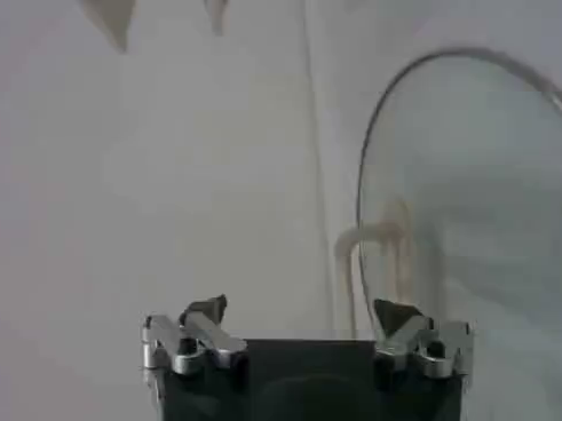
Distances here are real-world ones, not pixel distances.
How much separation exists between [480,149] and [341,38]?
0.234 m

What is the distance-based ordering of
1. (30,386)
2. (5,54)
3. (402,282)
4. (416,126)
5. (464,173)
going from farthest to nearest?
1. (30,386)
2. (5,54)
3. (402,282)
4. (416,126)
5. (464,173)

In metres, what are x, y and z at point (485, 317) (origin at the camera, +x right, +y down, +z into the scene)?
(0.126, 0.066, 0.231)

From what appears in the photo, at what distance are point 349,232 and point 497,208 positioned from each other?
271mm

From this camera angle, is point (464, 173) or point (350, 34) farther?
point (350, 34)

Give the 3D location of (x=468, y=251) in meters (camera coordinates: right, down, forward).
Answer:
(0.117, 0.025, 0.234)

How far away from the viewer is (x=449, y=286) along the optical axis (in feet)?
0.865

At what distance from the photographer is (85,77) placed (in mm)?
500

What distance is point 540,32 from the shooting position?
15.7 centimetres

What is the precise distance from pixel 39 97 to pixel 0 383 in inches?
16.48

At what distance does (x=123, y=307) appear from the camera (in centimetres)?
55.7

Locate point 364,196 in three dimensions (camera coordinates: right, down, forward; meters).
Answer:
(0.086, -0.015, 0.388)

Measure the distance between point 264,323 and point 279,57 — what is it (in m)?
0.394

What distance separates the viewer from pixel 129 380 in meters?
0.575

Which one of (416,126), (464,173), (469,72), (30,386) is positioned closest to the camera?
(469,72)

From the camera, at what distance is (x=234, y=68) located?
52.2 cm

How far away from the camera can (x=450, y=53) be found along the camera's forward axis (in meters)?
0.217

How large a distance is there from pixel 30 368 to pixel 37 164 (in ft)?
0.994

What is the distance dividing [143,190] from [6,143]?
0.185 metres

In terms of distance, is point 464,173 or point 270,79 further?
point 270,79

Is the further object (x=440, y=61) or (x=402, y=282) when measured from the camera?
(x=402, y=282)

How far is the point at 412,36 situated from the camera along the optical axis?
9.94 inches

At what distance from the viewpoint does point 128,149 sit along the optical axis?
0.523m
